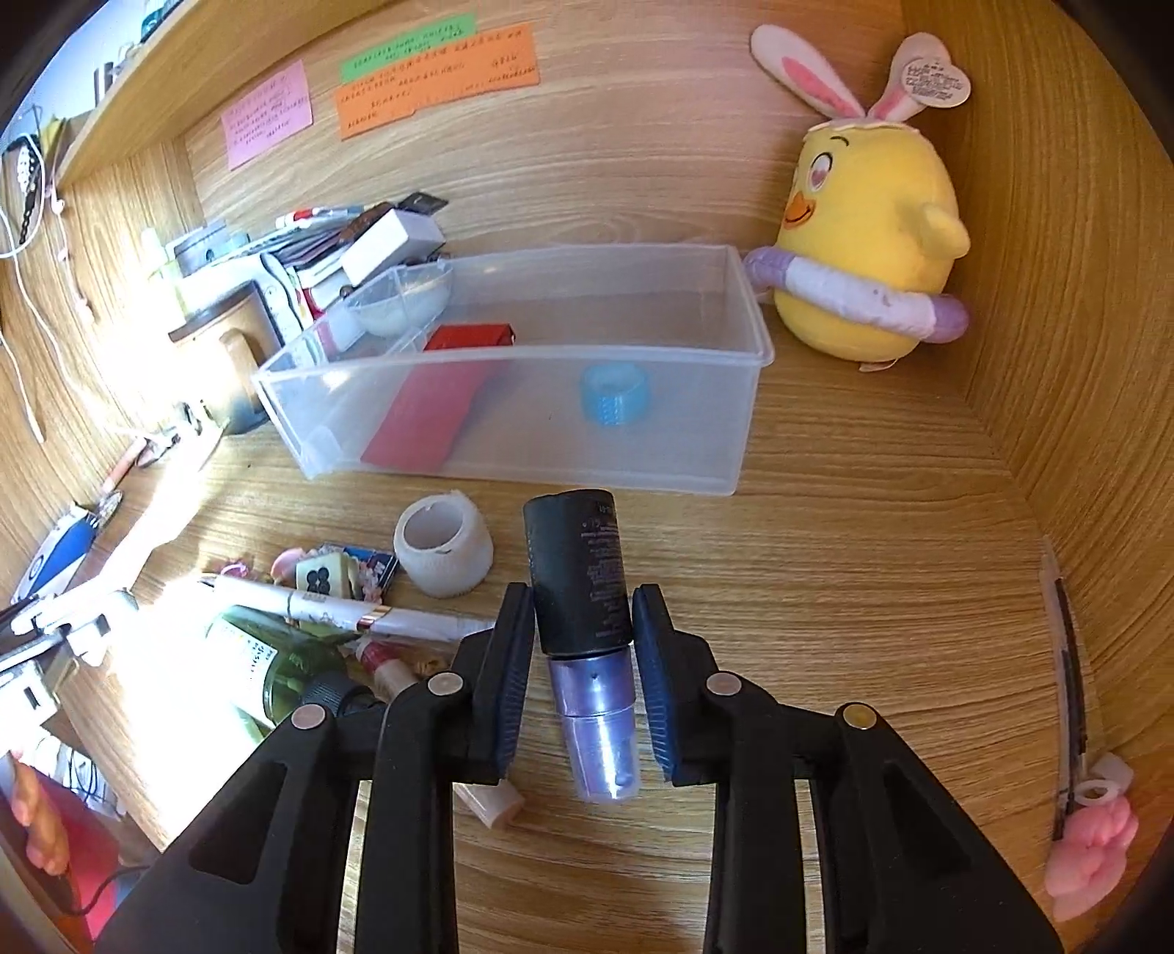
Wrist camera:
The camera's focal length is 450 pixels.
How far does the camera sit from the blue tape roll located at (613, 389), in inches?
It's 6.7 in away.
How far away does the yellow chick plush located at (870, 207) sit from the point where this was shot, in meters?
Close to 0.177 m.
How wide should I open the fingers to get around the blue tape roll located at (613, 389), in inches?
I'd say 1.0 in.
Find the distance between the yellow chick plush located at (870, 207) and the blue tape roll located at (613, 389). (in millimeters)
About 191 mm.
